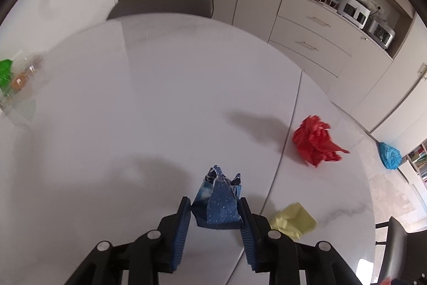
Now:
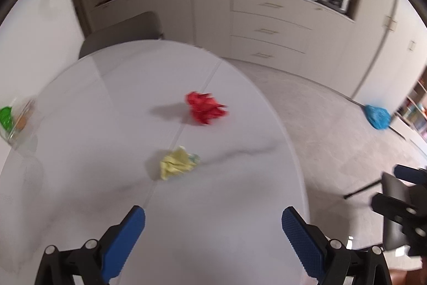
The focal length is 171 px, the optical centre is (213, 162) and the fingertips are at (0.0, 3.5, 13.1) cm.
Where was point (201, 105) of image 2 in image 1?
[322, 141]
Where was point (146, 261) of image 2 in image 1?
out of view
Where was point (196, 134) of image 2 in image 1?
[300, 176]
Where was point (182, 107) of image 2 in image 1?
[274, 126]
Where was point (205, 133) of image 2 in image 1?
[310, 177]
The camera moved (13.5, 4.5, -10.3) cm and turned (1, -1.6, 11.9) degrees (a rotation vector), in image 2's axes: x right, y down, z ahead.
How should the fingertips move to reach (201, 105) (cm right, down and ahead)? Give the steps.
Same point in image 1: (322, 141)
Lens distortion: too large to triangulate
Depth ≈ 25.4 cm
Right of the camera ≈ -1.8 cm
Down from the camera ≈ -8.8 cm
Offset = (right, down, depth) − fingertips = (-1.8, -8.8, 25.4) − (0.0, 3.5, 13.1) = (-1.8, -12.3, 12.3) cm
Between the fingers? no
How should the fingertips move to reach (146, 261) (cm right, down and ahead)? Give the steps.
Same point in image 1: out of view, so can't triangulate
Depth ≈ 18.4 cm
Right of the camera ≈ -8.9 cm
Down from the camera ≈ 13.0 cm
Offset = (right, down, depth) − fingertips = (-8.9, 13.0, 18.4) − (0.0, 3.5, 13.1) = (-8.9, 9.5, 5.3) cm
Between the fingers? no
